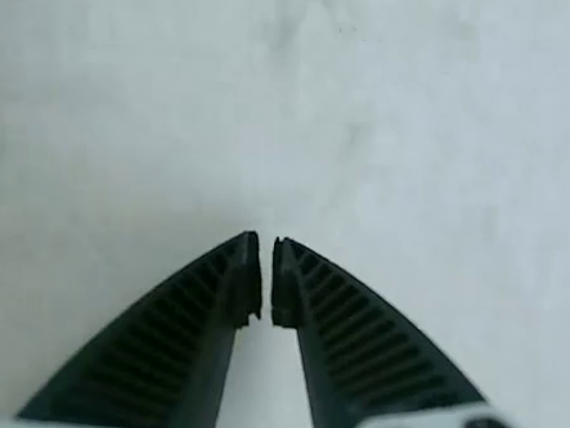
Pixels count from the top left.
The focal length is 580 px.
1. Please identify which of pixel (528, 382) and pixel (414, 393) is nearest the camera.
Closer: pixel (414, 393)
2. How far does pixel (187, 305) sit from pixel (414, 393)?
roughly 45 mm
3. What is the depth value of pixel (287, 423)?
Looks like 169 mm.
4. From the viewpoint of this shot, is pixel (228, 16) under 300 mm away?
Yes.
